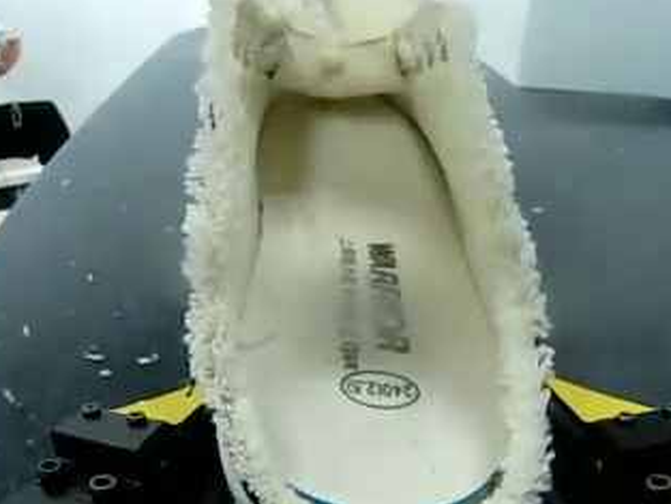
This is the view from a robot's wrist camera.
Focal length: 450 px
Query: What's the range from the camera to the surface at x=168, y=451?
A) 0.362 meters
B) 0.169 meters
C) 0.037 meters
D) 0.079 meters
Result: D
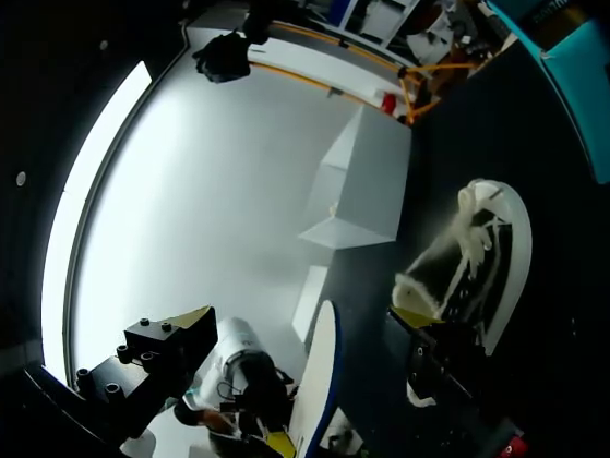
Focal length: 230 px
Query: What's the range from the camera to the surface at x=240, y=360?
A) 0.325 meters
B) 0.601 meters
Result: A
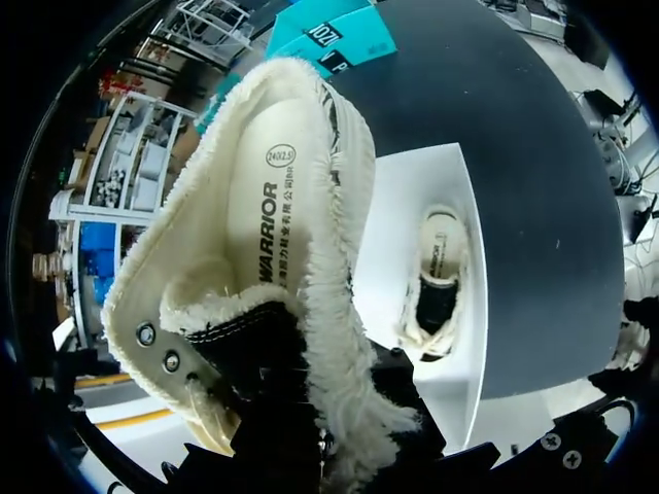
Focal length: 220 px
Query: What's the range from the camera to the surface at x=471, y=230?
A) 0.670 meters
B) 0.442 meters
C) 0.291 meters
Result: C
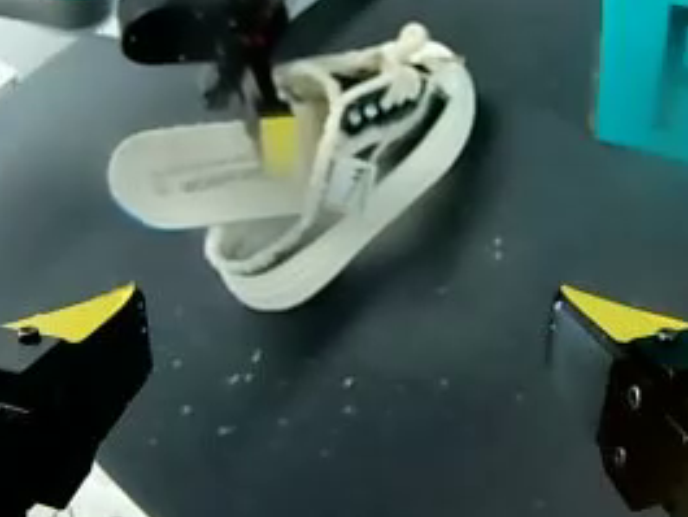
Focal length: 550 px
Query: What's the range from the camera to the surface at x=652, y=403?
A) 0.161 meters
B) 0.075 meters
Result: B
